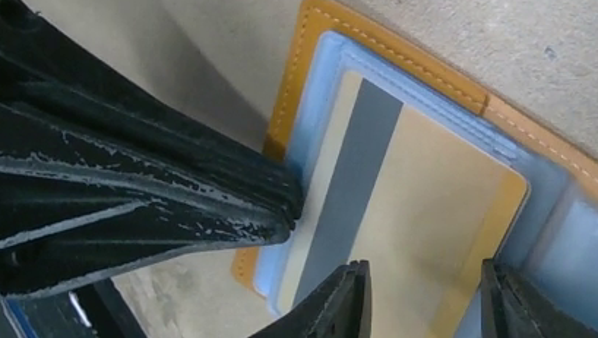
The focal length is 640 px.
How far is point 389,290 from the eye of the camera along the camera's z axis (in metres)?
0.18

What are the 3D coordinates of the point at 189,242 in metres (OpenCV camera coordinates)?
(-0.029, 0.020, 0.184)

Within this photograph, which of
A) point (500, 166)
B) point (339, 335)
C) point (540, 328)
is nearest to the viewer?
point (540, 328)

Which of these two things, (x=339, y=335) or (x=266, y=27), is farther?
(x=266, y=27)

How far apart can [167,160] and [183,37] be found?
2.80 inches

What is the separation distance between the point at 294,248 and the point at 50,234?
6.6 cm

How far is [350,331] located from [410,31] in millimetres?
74

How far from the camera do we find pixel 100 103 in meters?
0.16

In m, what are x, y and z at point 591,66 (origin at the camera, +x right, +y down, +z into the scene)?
(0.061, -0.022, 0.124)

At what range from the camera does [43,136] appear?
0.15 meters

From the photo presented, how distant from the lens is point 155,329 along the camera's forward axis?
29.3cm

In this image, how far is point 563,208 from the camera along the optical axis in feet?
0.44

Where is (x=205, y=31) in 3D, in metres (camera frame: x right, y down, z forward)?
(-0.029, -0.045, 0.214)

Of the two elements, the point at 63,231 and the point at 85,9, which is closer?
the point at 63,231

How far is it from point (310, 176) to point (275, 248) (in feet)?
0.11

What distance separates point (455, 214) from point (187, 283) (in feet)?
0.46

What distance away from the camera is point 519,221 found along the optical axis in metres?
0.14

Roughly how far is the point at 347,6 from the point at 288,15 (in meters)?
0.02

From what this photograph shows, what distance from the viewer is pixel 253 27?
197 mm

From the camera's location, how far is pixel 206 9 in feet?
0.69

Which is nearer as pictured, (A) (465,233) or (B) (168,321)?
(A) (465,233)

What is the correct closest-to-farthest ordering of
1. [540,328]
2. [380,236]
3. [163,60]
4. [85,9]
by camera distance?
[540,328] < [380,236] < [163,60] < [85,9]

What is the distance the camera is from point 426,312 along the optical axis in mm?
169
